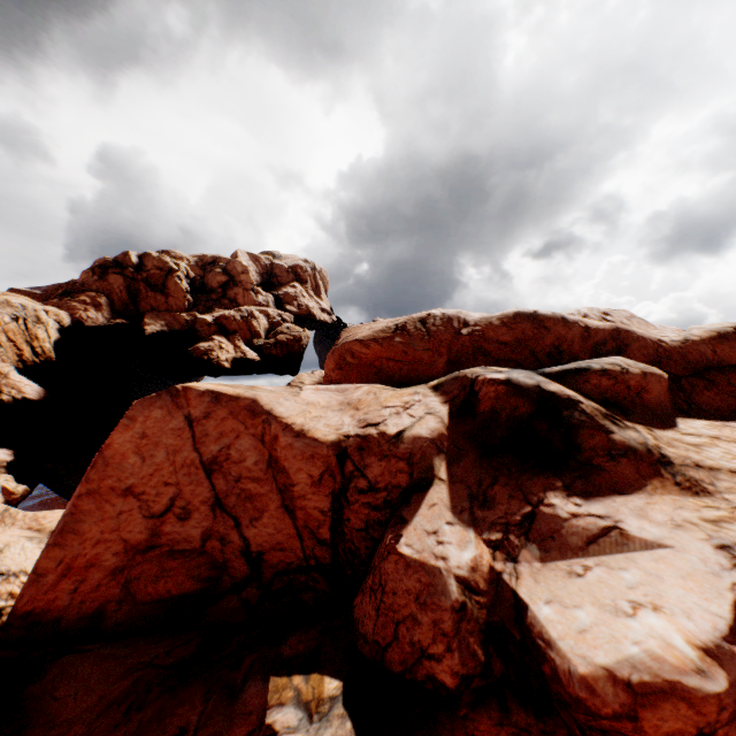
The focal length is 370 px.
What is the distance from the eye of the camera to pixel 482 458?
17453 mm

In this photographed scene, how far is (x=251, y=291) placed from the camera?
75.2 metres

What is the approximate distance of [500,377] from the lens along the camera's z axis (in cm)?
1878

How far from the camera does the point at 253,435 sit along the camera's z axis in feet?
62.3

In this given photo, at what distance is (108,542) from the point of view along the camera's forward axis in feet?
57.4

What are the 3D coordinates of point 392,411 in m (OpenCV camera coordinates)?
(1.30, 2.27, 19.39)

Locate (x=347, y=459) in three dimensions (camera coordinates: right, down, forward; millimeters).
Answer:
(-948, 4309, 17344)

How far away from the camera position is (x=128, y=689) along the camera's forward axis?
43.0ft

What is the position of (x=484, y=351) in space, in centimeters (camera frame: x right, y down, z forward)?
(777, -111, 2448)

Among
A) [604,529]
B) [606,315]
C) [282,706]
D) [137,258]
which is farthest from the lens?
[137,258]

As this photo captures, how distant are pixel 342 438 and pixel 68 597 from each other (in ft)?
46.9

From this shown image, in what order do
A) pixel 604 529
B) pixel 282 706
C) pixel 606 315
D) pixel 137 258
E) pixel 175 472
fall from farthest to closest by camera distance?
pixel 137 258 → pixel 606 315 → pixel 175 472 → pixel 604 529 → pixel 282 706

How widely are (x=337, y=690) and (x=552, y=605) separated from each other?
23.3ft

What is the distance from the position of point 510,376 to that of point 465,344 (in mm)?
6578

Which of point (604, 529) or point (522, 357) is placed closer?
point (604, 529)

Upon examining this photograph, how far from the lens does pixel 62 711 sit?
41.8 feet

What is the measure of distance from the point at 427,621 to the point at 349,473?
6858 mm

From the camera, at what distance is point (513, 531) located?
45.3 ft

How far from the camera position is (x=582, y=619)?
1041 cm

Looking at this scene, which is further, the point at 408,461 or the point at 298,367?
the point at 298,367

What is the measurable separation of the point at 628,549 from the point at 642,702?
497 cm

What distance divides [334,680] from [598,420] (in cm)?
1484
